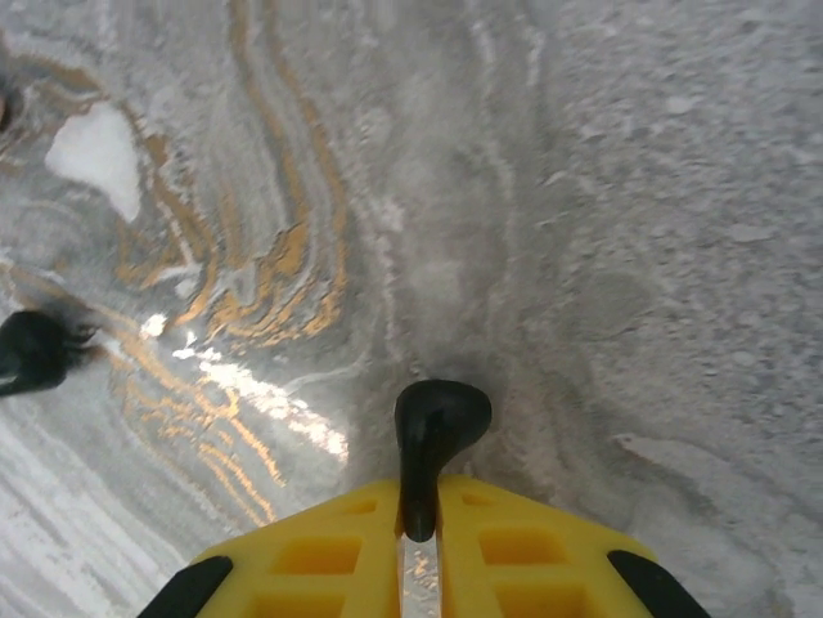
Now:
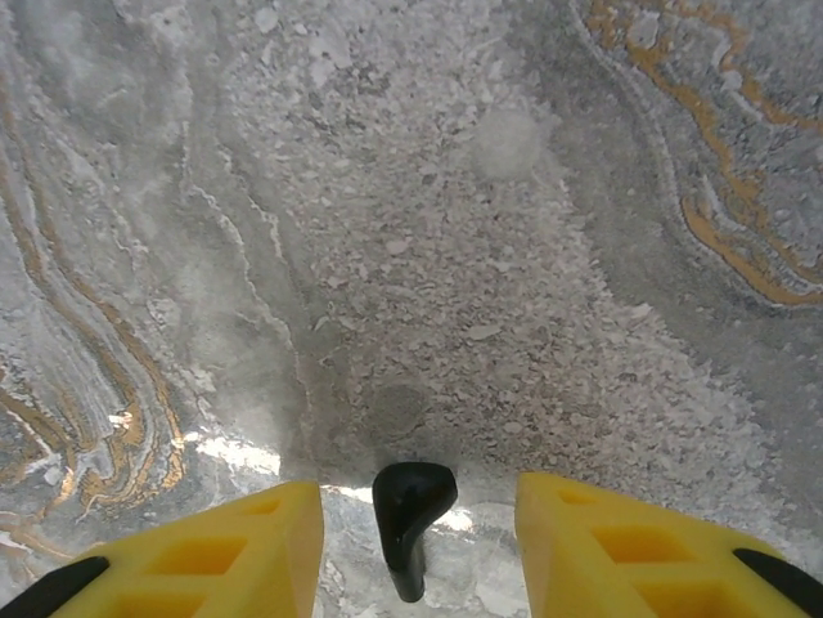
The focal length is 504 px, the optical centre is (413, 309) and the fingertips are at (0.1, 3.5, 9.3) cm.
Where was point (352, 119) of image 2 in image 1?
out of view
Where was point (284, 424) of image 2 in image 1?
[470, 290]
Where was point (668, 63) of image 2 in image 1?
out of view
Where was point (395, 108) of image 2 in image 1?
out of view
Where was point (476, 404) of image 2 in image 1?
[708, 320]
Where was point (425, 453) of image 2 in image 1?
[626, 365]
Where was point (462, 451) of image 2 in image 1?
[671, 372]
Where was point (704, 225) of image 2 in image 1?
out of view
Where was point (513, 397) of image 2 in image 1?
[757, 321]
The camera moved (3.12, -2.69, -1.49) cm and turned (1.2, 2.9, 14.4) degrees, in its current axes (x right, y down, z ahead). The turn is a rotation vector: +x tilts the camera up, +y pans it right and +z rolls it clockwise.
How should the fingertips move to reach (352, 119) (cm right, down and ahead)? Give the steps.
Match in image 1: out of view, so can't triangulate
Estimated depth ≈ 9.0 cm
Right of the camera = (x - centre x) × depth / focal length = (352 - 413) × 9.0 / 504 = -1.1 cm
Down from the camera = (y - centre y) × depth / focal length = (119 - 309) × 9.0 / 504 = -3.4 cm
Offset = (right, down, depth) - fingertips = (-1.1, -3.4, 9.0) - (0.1, 3.5, 9.3) = (-1.2, -6.9, -0.3) cm
Would closing now pinch that exact spot? no
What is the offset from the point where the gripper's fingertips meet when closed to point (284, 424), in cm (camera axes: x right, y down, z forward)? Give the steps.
Match in image 1: (470, 290)
Lens distortion: small
With the camera's turn undone = (470, 290) rotated by (-1.2, -2.9, -14.4) degrees = (439, 290)
Parallax in x = 439 - 284 = 155 px
Pixels from centre = 439 - 413 = 26 px
Depth = (focal length × move right - pixels from centre × move ahead) / parallax = (504 × 3.12 - 26 × (-1.49)) / 155 = (1572.48 - (-38.74)) / 155 = 1611.22 / 155 = 10.4 cm
Right of the camera = (x - centre x) × depth / focal length = (284 - 413) × 10.4 / 504 = -2.7 cm
Down from the camera = (y - centre y) × depth / focal length = (424 - 309) × 10.4 / 504 = 2.4 cm
Offset = (right, down, depth) - fingertips = (-2.7, 2.4, 10.4) - (0.1, 3.5, 9.3) = (-2.8, -1.1, 1.1) cm
Would closing now pinch that exact spot? maybe
